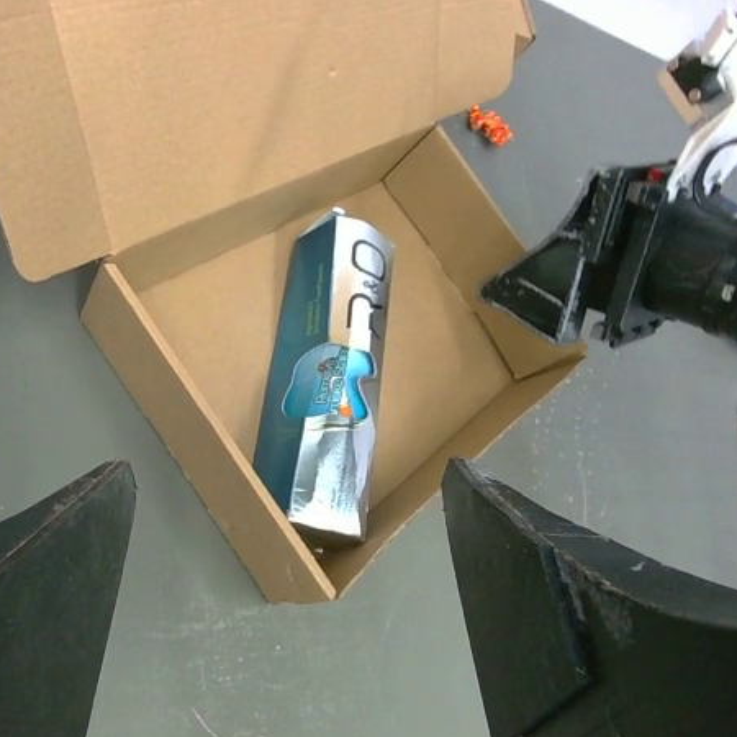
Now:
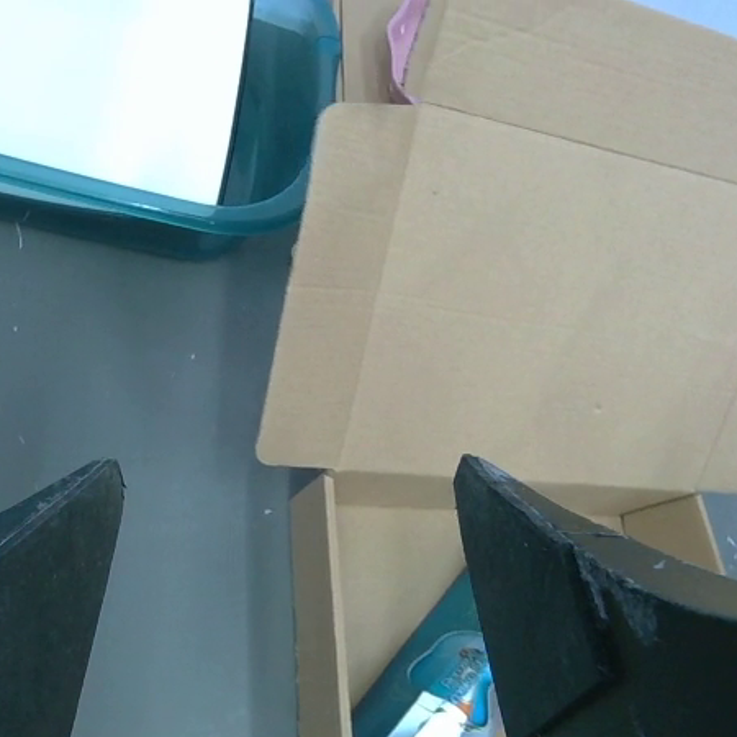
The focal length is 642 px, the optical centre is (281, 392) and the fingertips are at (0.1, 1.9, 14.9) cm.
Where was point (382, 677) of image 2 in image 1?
[262, 427]
